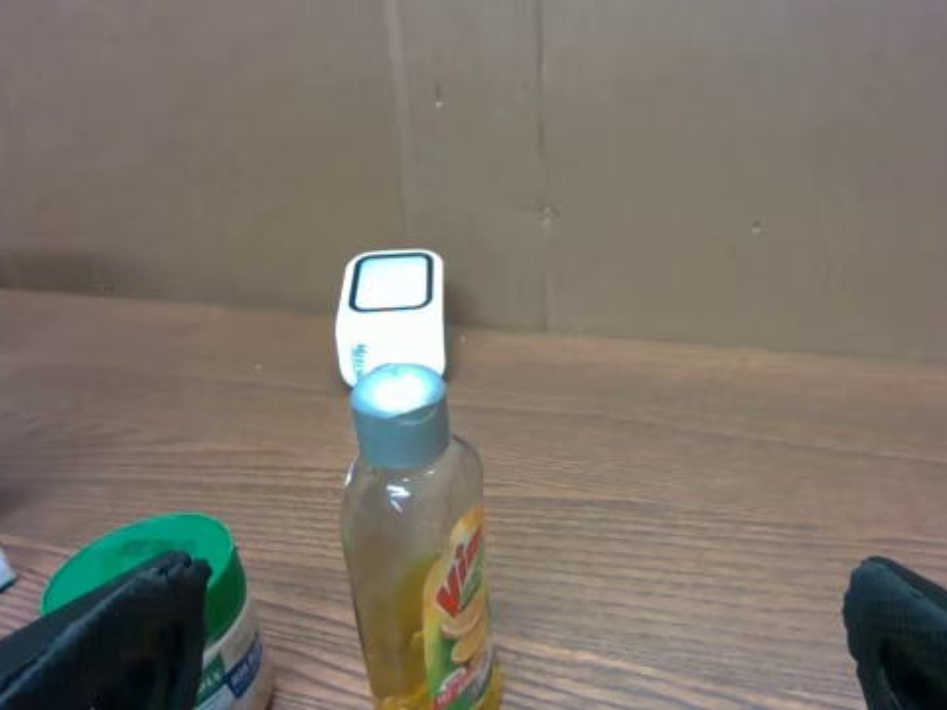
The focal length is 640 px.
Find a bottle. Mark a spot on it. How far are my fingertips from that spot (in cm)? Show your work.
Where the fingertips would meet: pixel (539, 587), depth ≈ 9.5 cm
Bottle: pixel (413, 509), depth ≈ 21.1 cm
Ahead = object depth - fingertip depth = 21.1 - 9.5 = 11.6 cm
Right of the fingertips ≈ -4.2 cm
Down from the fingertips ≈ 1.7 cm
Total distance = sqrt(ahead^2 + right^2 + down^2) = sqrt(11.6^2 + (-4.2)^2 + 1.7^2) = 12.5 cm
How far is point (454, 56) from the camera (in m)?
0.575
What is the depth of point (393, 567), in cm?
21.6
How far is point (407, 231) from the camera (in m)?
0.661
